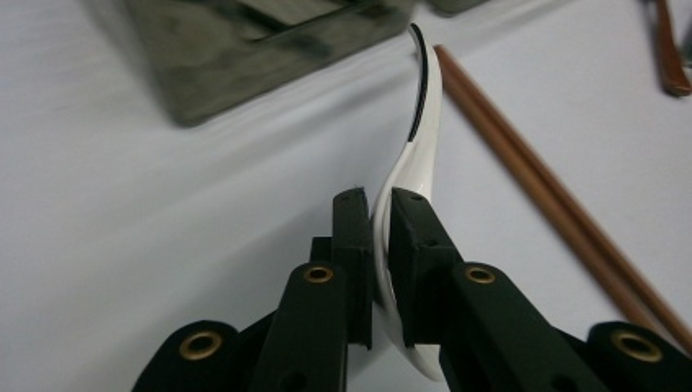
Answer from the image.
how far is point column 619, row 85 from point column 382, row 289 in real life
Options: 0.450 metres | 0.223 metres
0.223 metres
The white ceramic spoon at pixel column 413, row 154 is how far from point column 56, row 100?
Options: 0.156 metres | 0.090 metres | 0.052 metres
0.156 metres
Which is the closer of the two, point column 265, row 133 or the white ceramic spoon at pixel column 413, row 154?
Options: the white ceramic spoon at pixel column 413, row 154 | point column 265, row 133
the white ceramic spoon at pixel column 413, row 154
Give the depth of point column 113, row 61 relative to the camera.
Options: 0.093 metres | 0.169 metres | 0.310 metres | 0.051 metres
0.169 metres
As seen in the photo, which lies farther from the camera: point column 619, row 85 or point column 268, row 299?
Options: point column 619, row 85 | point column 268, row 299
point column 619, row 85
Give the 3D distance separating point column 265, row 133 and point column 113, row 61.
Options: 0.667 metres | 0.335 metres | 0.168 metres | 0.084 metres
0.084 metres
point column 382, row 289 or point column 258, row 232 nearer to camera
Options: point column 382, row 289 | point column 258, row 232
point column 382, row 289
Estimate the real-world distance between point column 268, row 299 and point column 258, row 232.
Options: 0.015 metres | 0.045 metres | 0.026 metres
0.026 metres
